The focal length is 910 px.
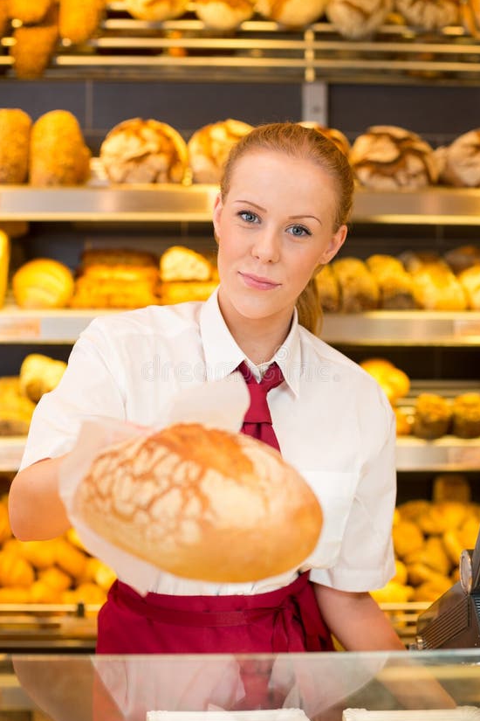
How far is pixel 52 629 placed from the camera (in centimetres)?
240

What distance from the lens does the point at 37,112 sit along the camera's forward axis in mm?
2921

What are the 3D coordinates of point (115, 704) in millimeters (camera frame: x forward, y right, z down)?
(763, -105, 289)

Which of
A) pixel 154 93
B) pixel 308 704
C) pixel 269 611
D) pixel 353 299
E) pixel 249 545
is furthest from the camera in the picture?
pixel 154 93

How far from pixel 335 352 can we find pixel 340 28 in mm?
1548

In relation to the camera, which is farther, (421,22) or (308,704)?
(421,22)

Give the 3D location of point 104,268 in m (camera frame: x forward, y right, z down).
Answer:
(2.57, -0.38, -0.26)

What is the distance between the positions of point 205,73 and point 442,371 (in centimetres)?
123

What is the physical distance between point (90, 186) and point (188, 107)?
61 cm

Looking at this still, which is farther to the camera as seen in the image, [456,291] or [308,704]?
[456,291]

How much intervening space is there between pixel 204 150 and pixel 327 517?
1.44 metres

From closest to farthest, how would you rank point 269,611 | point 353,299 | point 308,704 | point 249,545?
1. point 249,545
2. point 308,704
3. point 269,611
4. point 353,299

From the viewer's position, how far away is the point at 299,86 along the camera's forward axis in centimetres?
293

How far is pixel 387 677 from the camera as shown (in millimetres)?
829

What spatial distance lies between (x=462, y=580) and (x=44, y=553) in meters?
1.65

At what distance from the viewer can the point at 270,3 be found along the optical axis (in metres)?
2.58

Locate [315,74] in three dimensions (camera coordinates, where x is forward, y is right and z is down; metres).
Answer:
(2.87, 0.24, -0.90)

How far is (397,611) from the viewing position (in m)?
2.43

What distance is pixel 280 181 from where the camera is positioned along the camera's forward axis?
3.09ft

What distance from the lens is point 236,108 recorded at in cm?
294

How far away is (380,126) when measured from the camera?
113 inches

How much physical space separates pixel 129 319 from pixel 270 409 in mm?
256

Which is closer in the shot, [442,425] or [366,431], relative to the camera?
[366,431]
